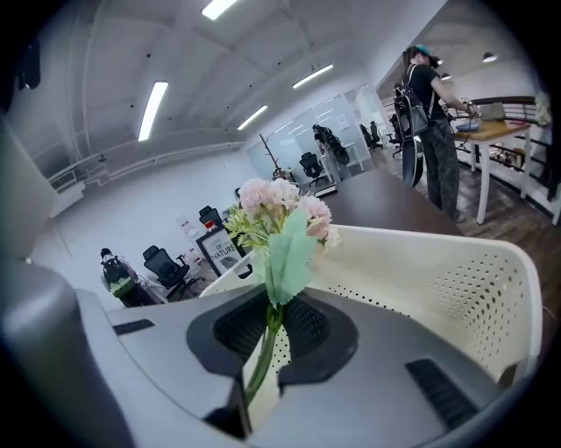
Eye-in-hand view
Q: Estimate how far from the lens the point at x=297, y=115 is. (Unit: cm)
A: Depth: 389.0 cm.
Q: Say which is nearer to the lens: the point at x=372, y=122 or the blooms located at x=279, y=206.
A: Closer: the blooms located at x=279, y=206
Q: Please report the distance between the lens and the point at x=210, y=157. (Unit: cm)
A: Maybe 416.3 cm.
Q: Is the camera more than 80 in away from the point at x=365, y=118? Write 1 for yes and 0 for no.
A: 1
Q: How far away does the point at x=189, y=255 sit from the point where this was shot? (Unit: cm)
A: That's 290.2 cm.
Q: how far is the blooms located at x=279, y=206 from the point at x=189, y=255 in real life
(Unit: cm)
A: The distance is about 364.9 cm.
